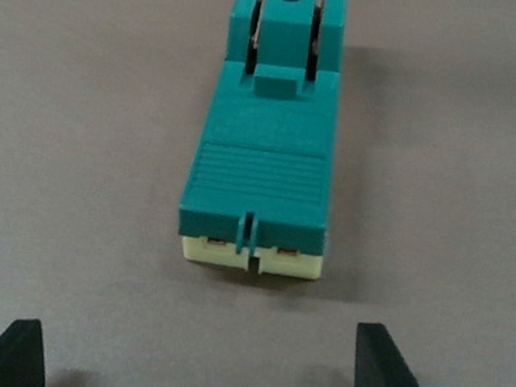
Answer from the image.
**To have my jaws aim straight at the switch, which way in my camera view: up or down?
[A] up
[B] down**
A

**left/right distance from the fingertips to the switch
[A] right 2cm
[B] left 2cm**
A

**Estimate the distance between the camera and the switch.
[A] 36cm
[B] 75cm
[C] 17cm
[D] 8cm**
C

